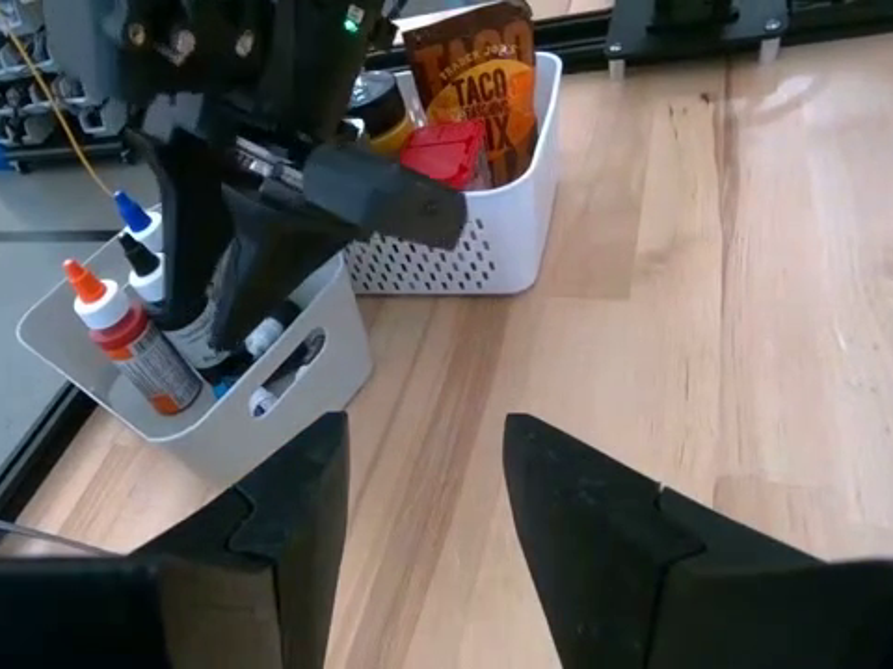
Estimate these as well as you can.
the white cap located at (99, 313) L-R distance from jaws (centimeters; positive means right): -16.4
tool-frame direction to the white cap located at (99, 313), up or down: down
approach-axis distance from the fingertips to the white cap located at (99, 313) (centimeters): 22.1
